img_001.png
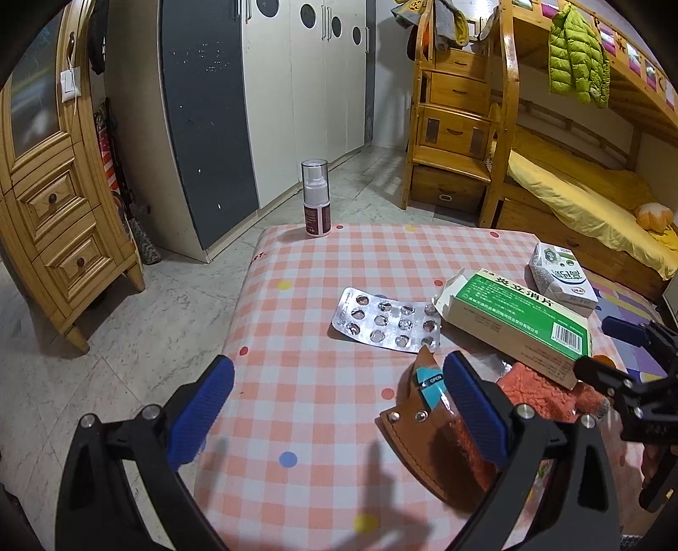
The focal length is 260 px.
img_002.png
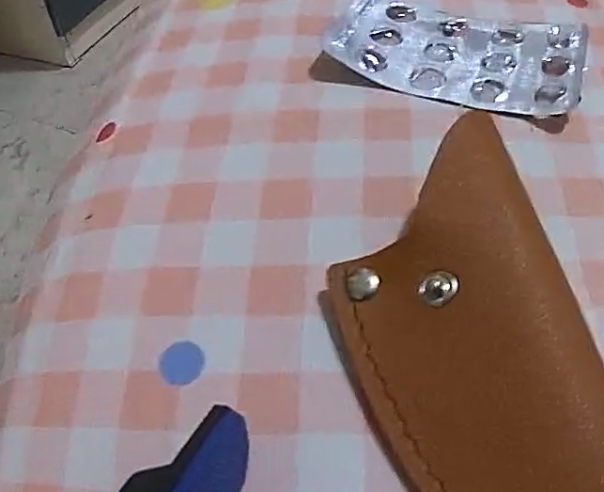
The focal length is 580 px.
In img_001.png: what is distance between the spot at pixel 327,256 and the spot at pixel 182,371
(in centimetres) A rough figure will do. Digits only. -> 62
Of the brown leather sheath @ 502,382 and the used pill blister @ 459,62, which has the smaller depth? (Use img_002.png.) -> brown leather sheath
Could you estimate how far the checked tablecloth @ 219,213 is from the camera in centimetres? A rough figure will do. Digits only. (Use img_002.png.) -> 17
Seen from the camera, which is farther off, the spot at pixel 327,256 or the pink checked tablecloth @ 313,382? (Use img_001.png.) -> spot at pixel 327,256
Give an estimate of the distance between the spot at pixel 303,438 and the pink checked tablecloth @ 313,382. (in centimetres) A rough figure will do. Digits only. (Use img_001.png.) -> 5
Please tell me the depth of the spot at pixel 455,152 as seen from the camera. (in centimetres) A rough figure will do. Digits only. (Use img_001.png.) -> 128
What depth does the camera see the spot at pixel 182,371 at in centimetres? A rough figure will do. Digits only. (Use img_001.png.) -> 63
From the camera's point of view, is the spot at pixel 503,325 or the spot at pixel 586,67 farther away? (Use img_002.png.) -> spot at pixel 586,67
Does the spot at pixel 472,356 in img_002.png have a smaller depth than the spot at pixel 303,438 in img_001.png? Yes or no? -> Yes.
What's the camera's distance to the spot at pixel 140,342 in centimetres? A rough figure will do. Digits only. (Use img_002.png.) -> 14
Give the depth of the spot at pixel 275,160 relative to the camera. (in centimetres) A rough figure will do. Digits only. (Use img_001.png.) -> 117
